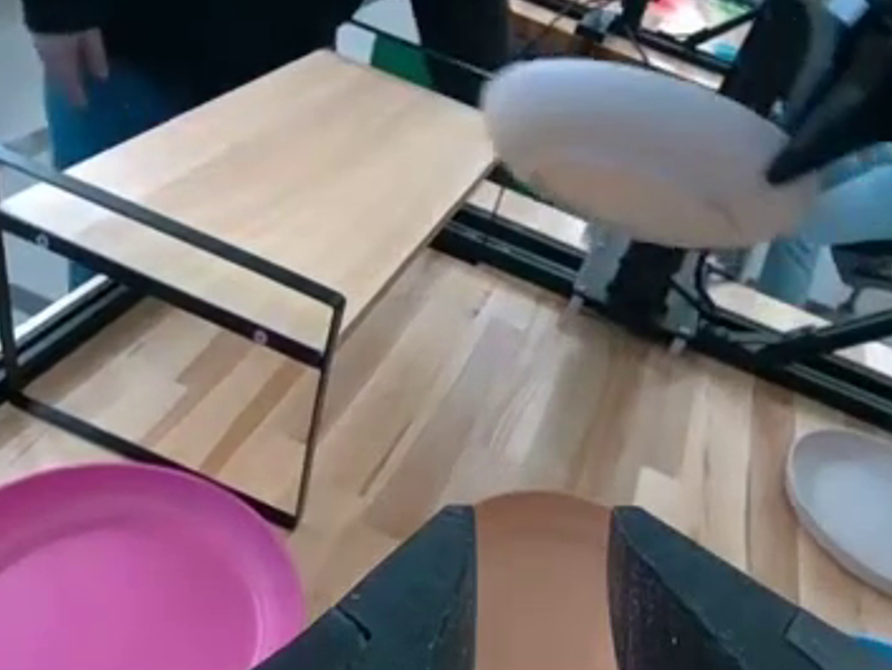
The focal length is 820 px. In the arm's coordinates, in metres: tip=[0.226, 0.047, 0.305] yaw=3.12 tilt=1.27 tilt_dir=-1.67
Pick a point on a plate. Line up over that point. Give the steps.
Plate: at (638, 147)
Spot straight below the gripper: below the picture
Error right in the picture: about 0.082 m
Error up in the picture: about 0.324 m
Picture right, in the arm's axes = (cos(yaw), sin(yaw)) = (cos(3.12), sin(3.12)) = (-1.000, 0.022)
Picture up, in the arm's axes = (-sin(yaw), cos(yaw)) = (-0.022, -1.000)
Move = error right * picture right + error up * picture up = 0.082 * (-1.000, 0.022) + 0.324 * (-0.022, -1.000) = (-0.089, -0.322) m
Goal = tip + move = (0.226, 0.047) + (-0.089, -0.322) = (0.137, -0.275) m
Distance to move = sqrt((-0.089)^2 + (-0.322)^2) = 0.334 m
Already lined up (within 0.02 m)? 0.334 >= 0.02, so no
